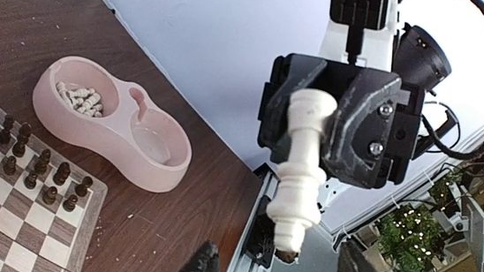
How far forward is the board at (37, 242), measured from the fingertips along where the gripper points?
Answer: 77 millimetres.
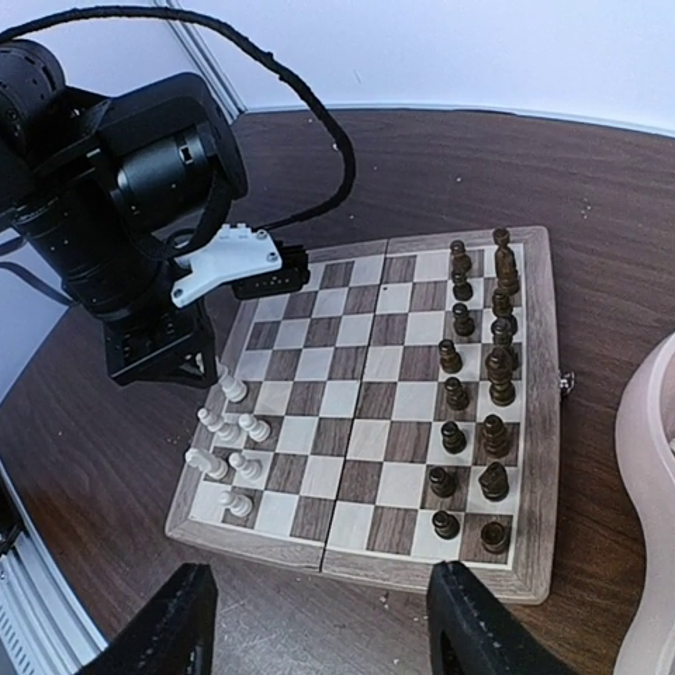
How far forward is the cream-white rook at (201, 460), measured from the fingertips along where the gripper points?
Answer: 212 millimetres.
